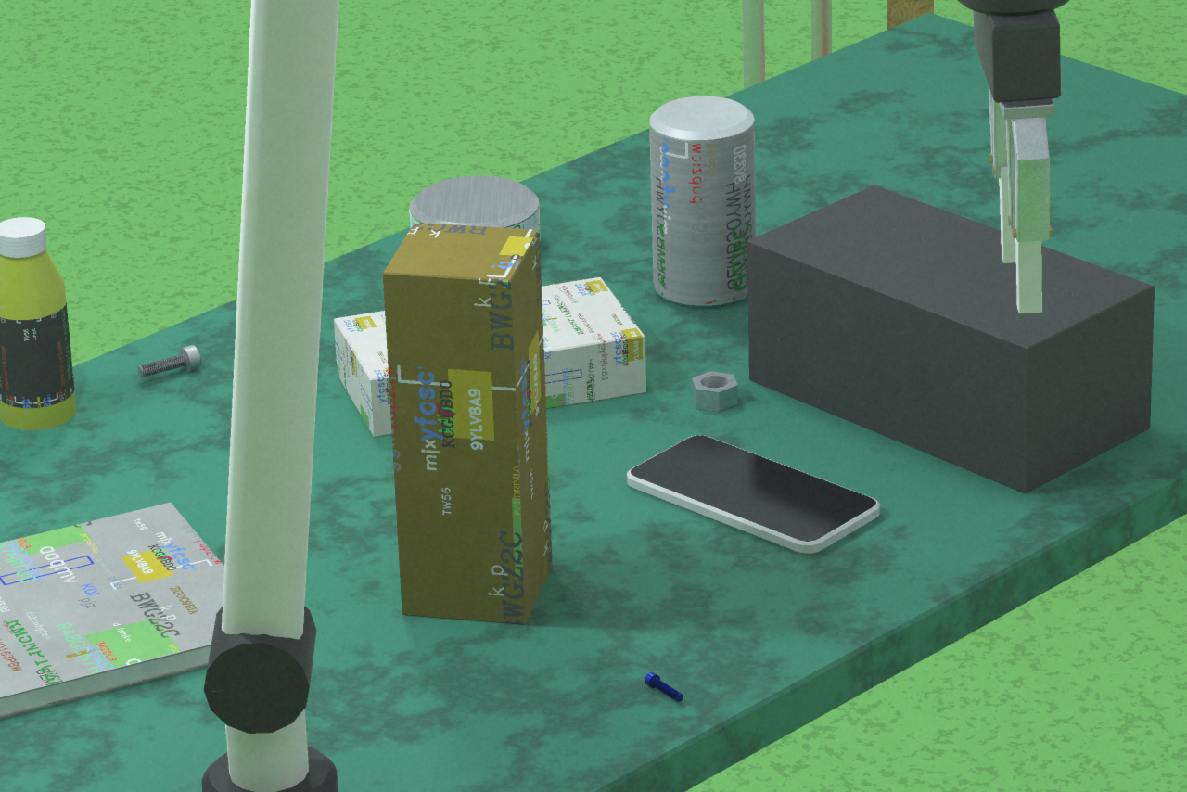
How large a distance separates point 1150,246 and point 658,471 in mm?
453

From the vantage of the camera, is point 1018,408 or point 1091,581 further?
point 1091,581

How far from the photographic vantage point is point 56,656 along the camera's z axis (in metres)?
2.314

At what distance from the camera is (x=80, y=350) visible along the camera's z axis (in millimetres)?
4503

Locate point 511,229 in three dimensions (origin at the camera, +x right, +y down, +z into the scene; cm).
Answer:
(-4.5, -9.0, 232.1)

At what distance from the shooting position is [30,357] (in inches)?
101.01

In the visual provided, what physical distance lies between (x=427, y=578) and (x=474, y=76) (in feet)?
9.332

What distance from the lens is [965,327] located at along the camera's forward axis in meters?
2.464

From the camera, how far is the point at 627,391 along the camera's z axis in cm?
260.4

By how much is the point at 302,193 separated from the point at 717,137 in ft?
2.295

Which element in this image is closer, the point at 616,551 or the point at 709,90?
the point at 616,551

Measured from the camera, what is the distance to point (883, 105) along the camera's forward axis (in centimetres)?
300.5

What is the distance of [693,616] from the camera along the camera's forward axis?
235.8 centimetres

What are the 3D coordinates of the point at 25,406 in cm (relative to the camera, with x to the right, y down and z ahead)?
(-34.3, 0.6, 258.1)

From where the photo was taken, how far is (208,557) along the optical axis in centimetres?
240.9

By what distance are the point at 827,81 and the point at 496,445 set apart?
81.3cm

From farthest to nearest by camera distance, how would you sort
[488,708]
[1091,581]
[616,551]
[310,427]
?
[1091,581], [616,551], [488,708], [310,427]
